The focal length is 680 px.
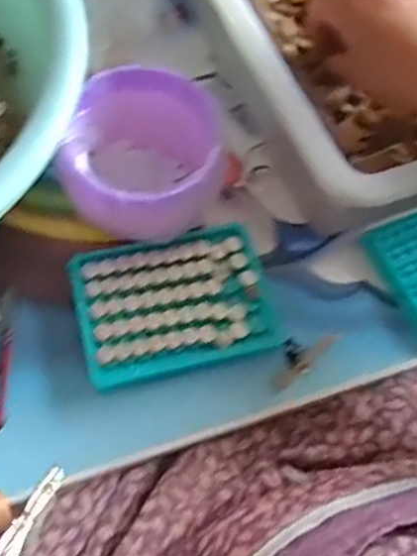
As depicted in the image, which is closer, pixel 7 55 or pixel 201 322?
pixel 201 322

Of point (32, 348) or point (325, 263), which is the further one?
point (325, 263)

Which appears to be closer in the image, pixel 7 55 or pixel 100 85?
pixel 100 85

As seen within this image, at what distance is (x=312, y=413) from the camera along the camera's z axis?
0.502 meters

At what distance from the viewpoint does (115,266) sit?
47.5cm

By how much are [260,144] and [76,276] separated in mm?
193

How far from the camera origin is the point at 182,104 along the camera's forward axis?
1.586 ft

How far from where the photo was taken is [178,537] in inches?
16.91

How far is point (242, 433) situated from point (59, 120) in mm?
251

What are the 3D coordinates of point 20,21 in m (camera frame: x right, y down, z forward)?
(-0.139, -0.189, 0.476)

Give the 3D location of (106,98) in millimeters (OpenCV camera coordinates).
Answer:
(-77, -136, 499)

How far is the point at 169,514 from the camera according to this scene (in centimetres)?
43.9

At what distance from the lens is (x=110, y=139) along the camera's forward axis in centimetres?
52.0

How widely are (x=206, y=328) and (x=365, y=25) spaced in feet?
0.726

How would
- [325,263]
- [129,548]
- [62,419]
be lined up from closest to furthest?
[129,548] → [62,419] → [325,263]

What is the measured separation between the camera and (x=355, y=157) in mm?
471

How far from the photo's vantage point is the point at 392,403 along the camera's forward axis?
49.1 centimetres

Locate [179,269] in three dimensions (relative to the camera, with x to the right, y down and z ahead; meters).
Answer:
(-0.021, -0.007, 0.482)

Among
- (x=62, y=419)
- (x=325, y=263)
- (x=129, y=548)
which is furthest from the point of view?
(x=325, y=263)

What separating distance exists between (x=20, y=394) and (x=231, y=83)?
31.1 centimetres

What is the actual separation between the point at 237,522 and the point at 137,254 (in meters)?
0.183

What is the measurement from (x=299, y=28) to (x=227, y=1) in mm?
74

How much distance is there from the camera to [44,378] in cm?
46.6
